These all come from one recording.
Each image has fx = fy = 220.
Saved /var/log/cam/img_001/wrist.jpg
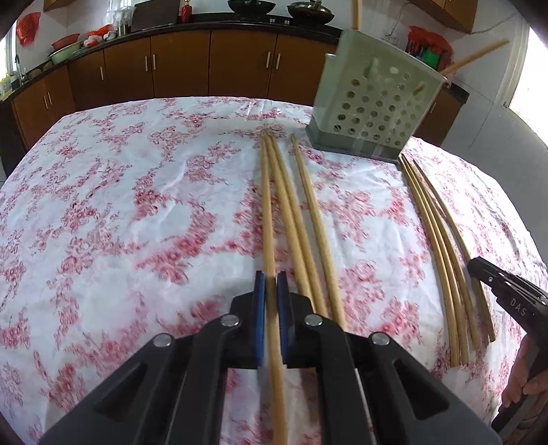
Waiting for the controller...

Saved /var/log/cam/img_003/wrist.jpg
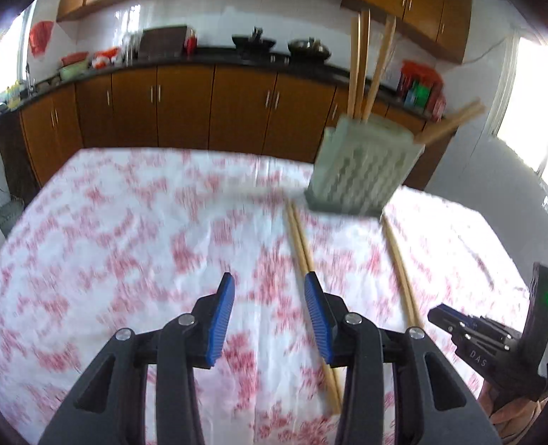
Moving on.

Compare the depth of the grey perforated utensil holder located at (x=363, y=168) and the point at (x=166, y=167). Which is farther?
point at (x=166, y=167)
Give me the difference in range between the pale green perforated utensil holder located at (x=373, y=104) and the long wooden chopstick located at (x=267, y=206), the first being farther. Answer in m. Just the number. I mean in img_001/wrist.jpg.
0.025
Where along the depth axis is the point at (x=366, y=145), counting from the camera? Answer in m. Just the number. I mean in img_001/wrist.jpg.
0.234
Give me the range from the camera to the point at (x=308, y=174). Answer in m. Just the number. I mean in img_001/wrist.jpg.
0.202
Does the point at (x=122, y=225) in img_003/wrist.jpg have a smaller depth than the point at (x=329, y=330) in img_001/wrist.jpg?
Nope
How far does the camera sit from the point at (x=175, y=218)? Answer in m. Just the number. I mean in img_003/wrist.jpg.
0.244
